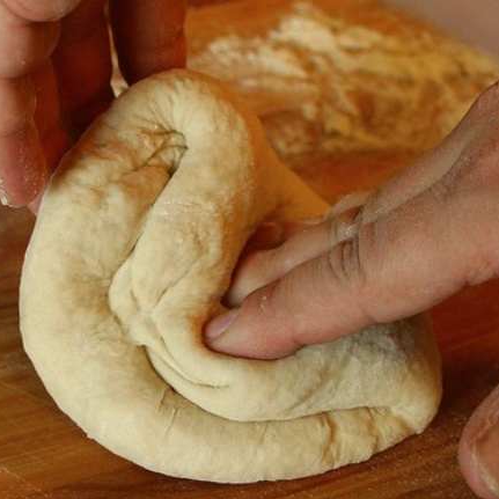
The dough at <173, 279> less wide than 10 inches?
yes
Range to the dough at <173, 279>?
17.1 inches
